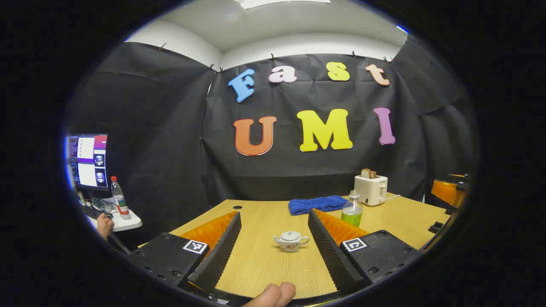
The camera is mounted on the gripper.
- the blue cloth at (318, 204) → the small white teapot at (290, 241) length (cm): 36.1
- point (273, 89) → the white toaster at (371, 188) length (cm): 91.9
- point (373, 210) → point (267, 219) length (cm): 47.9
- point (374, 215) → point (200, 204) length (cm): 104.5
